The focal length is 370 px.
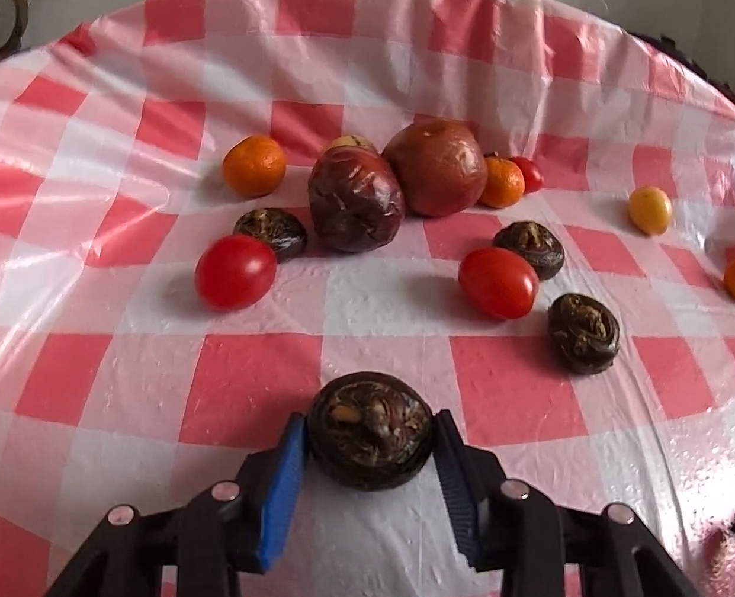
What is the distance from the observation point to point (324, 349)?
6.13 inches

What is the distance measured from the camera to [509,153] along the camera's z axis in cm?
27.6

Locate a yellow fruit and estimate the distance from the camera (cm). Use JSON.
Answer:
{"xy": [650, 209], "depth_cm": 23.7}

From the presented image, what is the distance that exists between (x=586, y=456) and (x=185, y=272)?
0.222 metres

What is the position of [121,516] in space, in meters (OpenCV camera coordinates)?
(-0.056, 0.047, 0.057)

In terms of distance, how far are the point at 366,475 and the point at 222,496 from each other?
4.5 cm

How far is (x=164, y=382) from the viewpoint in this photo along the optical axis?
0.455ft

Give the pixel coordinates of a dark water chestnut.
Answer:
(372, 430)

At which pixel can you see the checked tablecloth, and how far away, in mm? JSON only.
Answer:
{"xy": [386, 541], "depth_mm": 99}

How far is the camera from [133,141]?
0.209 metres

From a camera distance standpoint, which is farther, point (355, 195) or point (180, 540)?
point (355, 195)

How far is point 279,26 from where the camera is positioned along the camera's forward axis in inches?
8.05

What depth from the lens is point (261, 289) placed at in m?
0.163

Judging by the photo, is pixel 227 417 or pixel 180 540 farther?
pixel 227 417

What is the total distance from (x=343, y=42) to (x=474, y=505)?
0.921 feet

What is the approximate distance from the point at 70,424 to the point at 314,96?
26.2cm

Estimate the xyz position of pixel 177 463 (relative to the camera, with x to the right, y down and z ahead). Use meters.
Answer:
(-0.072, 0.061, 0.113)

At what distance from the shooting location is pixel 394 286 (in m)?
0.186

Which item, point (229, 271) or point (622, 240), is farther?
point (622, 240)

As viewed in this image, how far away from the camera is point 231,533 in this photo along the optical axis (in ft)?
0.198
